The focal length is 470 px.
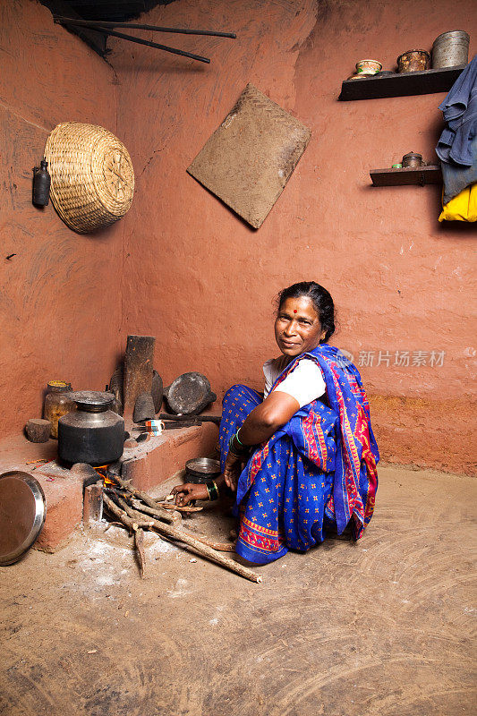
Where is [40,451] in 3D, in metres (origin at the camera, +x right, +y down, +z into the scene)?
(-1.14, 0.54, 2.68)

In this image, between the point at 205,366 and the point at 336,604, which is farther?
the point at 205,366

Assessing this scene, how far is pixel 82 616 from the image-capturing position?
1.65 metres

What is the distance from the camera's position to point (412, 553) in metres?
2.20

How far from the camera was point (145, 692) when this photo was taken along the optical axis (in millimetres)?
1339

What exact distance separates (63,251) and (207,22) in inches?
84.0

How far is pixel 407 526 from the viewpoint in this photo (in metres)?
2.48

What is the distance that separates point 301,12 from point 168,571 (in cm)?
379

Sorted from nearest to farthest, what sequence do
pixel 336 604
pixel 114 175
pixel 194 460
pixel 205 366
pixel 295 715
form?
pixel 295 715
pixel 336 604
pixel 194 460
pixel 114 175
pixel 205 366

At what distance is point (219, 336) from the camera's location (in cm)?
378

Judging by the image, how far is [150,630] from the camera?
62.7 inches

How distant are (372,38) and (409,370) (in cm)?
232

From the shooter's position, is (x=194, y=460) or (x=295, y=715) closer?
(x=295, y=715)

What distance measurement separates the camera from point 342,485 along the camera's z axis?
202 cm

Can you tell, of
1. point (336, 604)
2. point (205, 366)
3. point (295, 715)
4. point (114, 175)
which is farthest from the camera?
point (205, 366)

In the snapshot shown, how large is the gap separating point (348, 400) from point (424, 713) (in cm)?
109

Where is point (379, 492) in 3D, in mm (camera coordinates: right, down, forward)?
(890, 853, 2955)

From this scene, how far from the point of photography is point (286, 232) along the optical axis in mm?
3543

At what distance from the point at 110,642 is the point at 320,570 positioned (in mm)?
929

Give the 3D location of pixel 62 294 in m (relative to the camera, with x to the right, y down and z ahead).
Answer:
(-1.26, -0.46, 3.34)

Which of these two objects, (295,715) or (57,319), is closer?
(295,715)

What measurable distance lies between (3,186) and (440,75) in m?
2.77

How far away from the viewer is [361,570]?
2041 millimetres
